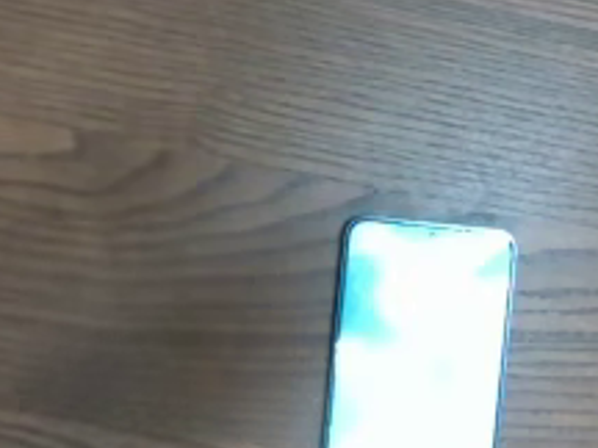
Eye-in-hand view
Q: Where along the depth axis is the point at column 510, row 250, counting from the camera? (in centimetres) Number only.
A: 39.2
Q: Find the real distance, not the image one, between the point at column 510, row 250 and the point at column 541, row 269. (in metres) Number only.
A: 0.019
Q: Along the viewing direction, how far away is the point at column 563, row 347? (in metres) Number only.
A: 0.399
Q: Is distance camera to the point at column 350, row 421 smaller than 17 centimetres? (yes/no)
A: No.
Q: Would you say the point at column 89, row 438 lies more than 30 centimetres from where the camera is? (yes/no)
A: Yes.
